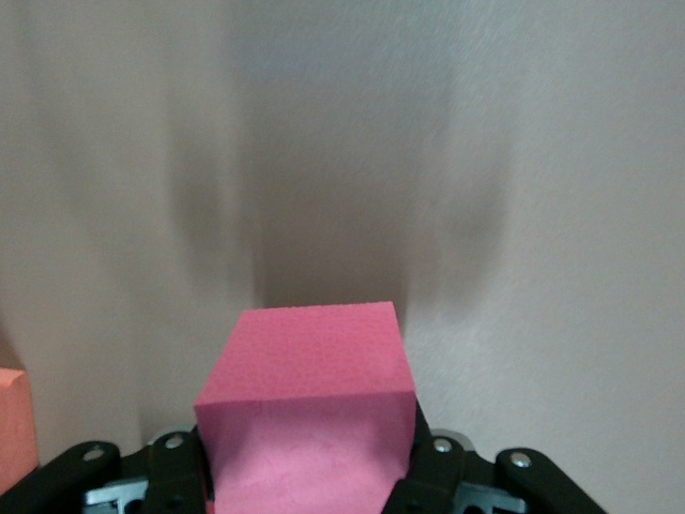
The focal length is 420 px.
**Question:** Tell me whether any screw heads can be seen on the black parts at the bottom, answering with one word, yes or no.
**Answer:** Yes

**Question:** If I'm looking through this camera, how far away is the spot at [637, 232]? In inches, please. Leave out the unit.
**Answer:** 6.5

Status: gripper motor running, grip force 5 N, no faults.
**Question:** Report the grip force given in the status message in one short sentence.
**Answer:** The grip force is 5 N.

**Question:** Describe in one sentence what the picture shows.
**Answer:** A pink block sits between the black jaws of a gripper on a plain pale surface, with part of an orange object at the left edge.

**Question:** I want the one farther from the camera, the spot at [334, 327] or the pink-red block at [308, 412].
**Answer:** spot at [334, 327]

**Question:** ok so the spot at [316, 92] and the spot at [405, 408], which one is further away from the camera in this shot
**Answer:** spot at [316, 92]

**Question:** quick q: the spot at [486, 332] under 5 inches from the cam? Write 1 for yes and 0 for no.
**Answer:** 0

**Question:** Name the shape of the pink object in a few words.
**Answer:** A cube-like block

